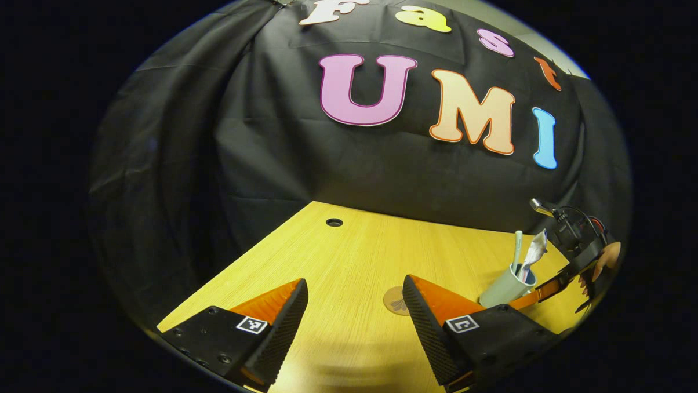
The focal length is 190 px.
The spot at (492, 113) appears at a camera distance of 43.1 centimetres.
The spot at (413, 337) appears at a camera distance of 20.0 centimetres.
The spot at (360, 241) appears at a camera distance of 48.7 centimetres.
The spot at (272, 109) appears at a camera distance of 56.2 centimetres.
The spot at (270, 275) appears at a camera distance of 31.4 centimetres.
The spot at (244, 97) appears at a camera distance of 54.0 centimetres.
